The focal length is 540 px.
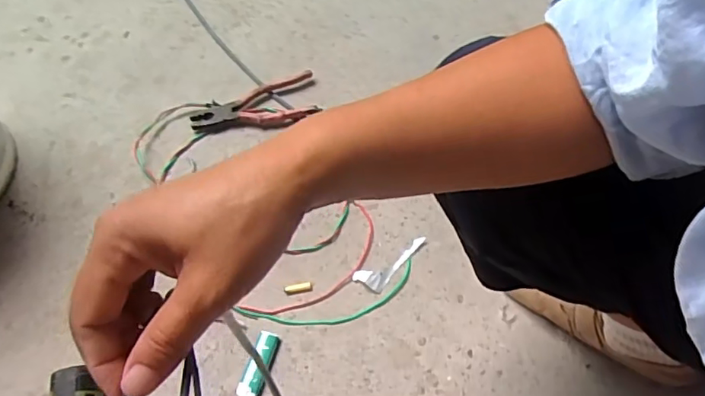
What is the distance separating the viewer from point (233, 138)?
30.69 inches

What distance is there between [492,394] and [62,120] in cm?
70.2

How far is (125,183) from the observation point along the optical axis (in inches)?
29.52

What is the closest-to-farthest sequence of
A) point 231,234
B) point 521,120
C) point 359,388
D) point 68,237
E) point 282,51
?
point 231,234 → point 521,120 → point 359,388 → point 68,237 → point 282,51

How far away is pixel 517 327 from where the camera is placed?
646 mm

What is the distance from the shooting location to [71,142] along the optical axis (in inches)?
30.95

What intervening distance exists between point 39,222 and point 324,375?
0.43 metres

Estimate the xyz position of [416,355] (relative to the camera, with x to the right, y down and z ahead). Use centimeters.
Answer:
(7.4, 18.4, 63.3)

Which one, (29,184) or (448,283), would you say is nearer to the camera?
(448,283)

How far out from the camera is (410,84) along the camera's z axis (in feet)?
0.91

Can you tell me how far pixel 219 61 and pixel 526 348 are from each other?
0.61 meters

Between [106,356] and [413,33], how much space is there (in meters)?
0.75

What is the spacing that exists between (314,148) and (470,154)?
83 millimetres

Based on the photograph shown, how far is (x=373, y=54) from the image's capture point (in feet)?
2.81

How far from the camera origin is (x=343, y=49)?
2.793 feet

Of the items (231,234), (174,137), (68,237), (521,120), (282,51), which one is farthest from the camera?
(282,51)

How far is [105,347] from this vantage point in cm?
24.1

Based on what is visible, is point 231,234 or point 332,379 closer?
point 231,234

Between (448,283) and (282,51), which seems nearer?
(448,283)

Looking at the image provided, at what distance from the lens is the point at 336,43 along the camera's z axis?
0.85 m

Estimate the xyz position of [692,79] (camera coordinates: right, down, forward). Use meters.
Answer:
(0.128, -0.044, 0.203)

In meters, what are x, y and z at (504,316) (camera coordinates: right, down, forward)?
(0.184, 0.143, 0.655)

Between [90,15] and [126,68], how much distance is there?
0.14 meters
